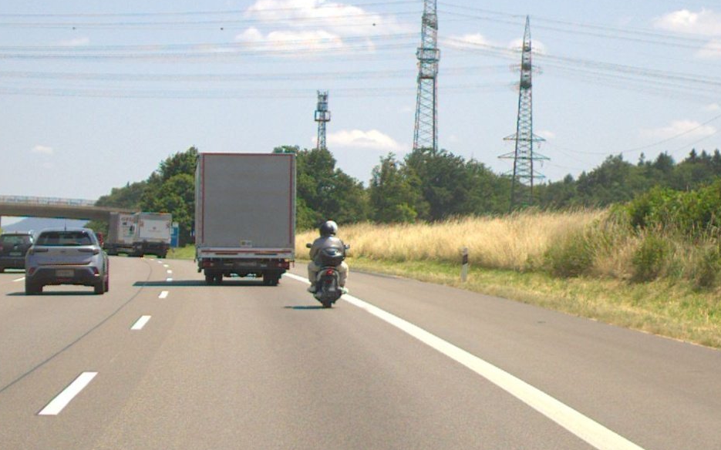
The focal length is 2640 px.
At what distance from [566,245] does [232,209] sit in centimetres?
1332

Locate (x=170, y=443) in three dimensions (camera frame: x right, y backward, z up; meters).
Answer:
(-1.32, -18.23, -1.50)

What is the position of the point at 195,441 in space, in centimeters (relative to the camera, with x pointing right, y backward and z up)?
(-115, -1835, -149)

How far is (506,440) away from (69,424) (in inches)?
134

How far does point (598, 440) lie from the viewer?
732 inches

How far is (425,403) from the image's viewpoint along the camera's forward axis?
22.2 metres

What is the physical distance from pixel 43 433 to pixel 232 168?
49305 millimetres

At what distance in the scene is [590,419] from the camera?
799 inches

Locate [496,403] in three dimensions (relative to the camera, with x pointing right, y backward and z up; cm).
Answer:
(115, -2222, -149)

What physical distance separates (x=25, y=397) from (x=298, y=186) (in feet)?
151

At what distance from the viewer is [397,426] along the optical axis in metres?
19.8

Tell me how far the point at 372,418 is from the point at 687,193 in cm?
4853

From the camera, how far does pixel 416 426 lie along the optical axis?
1978 cm

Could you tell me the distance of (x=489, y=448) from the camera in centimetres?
1776

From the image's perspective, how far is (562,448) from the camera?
1789 cm

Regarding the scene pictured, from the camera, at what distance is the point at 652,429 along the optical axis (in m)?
19.6

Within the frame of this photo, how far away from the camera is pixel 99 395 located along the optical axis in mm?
22817
